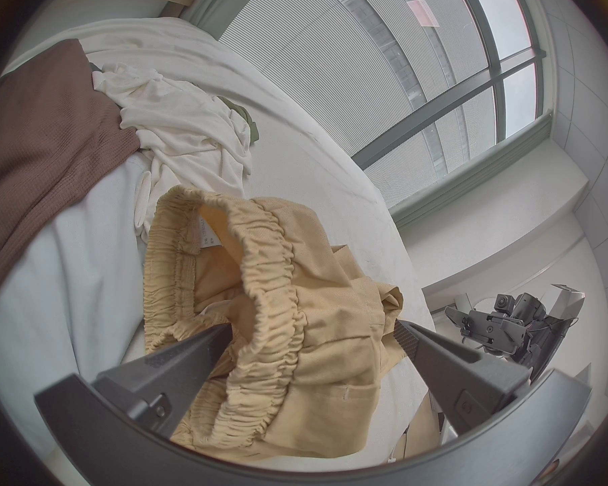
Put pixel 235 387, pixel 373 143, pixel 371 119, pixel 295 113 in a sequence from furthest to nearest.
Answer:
pixel 373 143, pixel 371 119, pixel 295 113, pixel 235 387

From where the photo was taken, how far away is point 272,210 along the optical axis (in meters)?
0.095

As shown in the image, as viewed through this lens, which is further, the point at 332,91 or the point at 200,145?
the point at 332,91

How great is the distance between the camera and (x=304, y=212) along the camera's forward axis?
0.111 meters

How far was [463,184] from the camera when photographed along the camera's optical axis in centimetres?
136.8

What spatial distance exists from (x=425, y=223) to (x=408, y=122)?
1177mm

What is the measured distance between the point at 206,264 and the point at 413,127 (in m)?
1.565

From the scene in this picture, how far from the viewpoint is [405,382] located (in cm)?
32.2

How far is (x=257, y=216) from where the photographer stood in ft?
0.266

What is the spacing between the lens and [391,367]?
0.954ft

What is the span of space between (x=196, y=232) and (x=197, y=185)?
44 millimetres

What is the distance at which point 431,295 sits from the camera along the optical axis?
1.851 m

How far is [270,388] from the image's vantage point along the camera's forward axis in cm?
6.6

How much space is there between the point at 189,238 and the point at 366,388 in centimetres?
15.8

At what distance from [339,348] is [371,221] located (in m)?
0.678

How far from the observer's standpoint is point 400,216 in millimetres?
1748

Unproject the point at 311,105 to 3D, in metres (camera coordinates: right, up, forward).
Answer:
(0.044, 0.918, 0.966)

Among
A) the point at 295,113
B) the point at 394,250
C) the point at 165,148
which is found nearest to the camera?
the point at 165,148

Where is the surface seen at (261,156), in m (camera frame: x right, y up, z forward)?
(-0.082, 0.165, 0.306)

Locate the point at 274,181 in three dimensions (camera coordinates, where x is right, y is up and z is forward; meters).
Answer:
(-0.054, 0.110, 0.300)

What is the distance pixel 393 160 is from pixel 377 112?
42.7cm

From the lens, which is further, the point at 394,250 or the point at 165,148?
the point at 394,250

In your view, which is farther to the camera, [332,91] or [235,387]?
[332,91]
